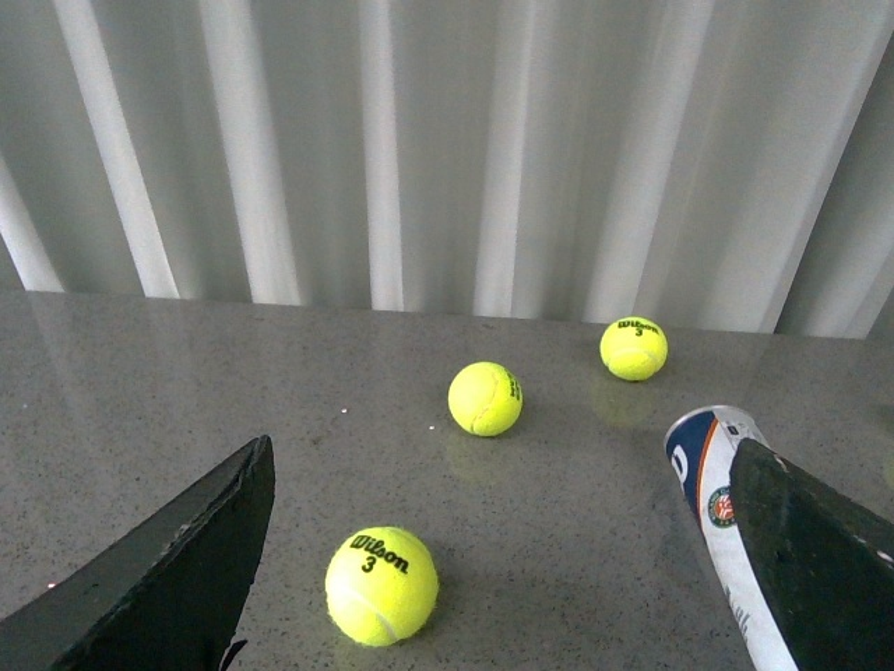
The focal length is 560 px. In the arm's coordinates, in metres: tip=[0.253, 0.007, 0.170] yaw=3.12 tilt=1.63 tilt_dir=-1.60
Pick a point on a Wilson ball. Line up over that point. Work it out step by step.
Wilson ball: pixel (380, 583)
Going straight down, the gripper lands: below the image
Error right in the image ≈ -0.040 m
Error up in the image ≈ 0.142 m
Image right, in the arm's axes = (cos(yaw), sin(yaw)) = (cos(3.12), sin(3.12)) = (-1.000, 0.022)
Image up, in the arm's axes = (-sin(yaw), cos(yaw)) = (-0.022, -1.000)
Move = error right × image right + error up × image up = -0.040 × (-1.000, 0.022) + 0.142 × (-0.022, -1.000) = (0.037, -0.143) m
Target = tip + move = (0.253, 0.007) + (0.037, -0.143) = (0.290, -0.136) m
Length of the move = √(0.037² + (-0.143)²) = 0.148 m
Lined up to begin with (within 0.02 m)? 0.148 ≥ 0.02, so no
